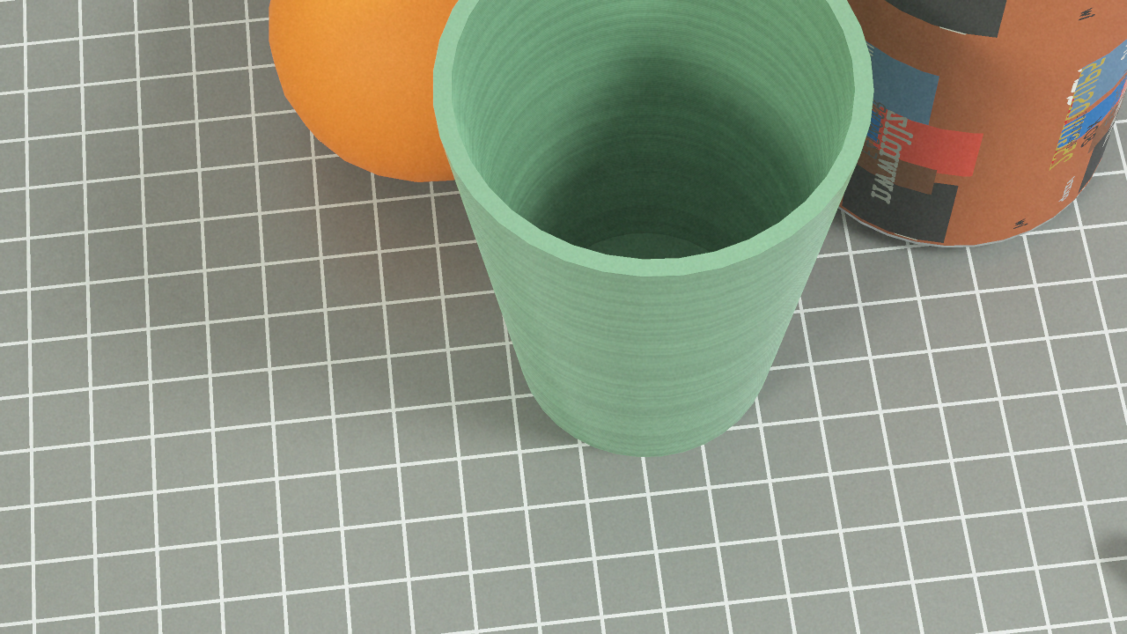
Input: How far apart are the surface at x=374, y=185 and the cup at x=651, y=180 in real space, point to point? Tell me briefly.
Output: Straight-line distance, the surface at x=374, y=185 to the cup at x=651, y=180: 6.1 centimetres.
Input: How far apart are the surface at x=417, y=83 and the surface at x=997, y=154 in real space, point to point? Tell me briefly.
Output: Straight-line distance, the surface at x=417, y=83 to the surface at x=997, y=154: 10.7 centimetres.
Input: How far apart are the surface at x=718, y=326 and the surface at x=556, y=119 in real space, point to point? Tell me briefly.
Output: Straight-line distance, the surface at x=718, y=326 to the surface at x=556, y=119: 6.1 centimetres.
